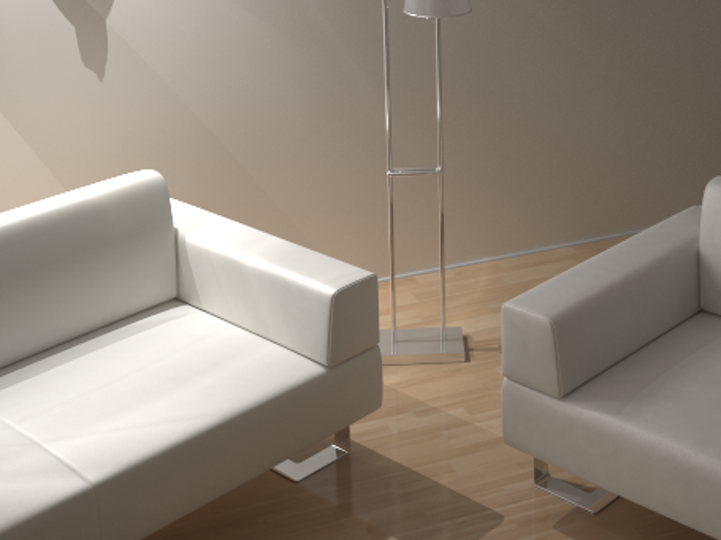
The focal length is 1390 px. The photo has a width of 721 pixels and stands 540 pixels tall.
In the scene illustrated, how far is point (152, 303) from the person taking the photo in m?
3.94

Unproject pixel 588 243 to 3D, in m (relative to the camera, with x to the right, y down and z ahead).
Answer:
(0.86, -0.10, 5.24)

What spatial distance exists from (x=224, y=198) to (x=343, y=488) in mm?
1250

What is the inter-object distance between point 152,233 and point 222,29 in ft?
2.88

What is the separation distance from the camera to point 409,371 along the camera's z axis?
14.4 ft

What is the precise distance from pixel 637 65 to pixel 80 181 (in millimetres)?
2044

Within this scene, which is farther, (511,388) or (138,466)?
(511,388)

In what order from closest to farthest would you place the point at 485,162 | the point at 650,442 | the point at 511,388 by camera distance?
the point at 650,442 < the point at 511,388 < the point at 485,162

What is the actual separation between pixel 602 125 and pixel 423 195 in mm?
737

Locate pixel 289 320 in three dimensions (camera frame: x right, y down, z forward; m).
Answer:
(-0.18, 0.12, 3.68)

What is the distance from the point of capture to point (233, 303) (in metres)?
3.83

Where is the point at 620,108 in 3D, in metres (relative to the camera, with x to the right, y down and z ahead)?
(0.96, -0.59, 5.09)

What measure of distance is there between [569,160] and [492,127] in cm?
36

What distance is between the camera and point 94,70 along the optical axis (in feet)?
14.4

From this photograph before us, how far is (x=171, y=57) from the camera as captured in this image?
4443mm

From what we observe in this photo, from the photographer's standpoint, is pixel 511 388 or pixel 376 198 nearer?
pixel 511 388

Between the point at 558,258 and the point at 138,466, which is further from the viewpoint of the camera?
the point at 558,258

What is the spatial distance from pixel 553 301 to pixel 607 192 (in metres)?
1.85

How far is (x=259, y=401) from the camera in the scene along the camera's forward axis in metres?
3.48

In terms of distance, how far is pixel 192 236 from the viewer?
394 centimetres

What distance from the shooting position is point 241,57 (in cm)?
452

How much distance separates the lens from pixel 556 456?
3480 mm

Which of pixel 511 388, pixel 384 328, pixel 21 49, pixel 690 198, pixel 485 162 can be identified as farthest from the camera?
pixel 690 198
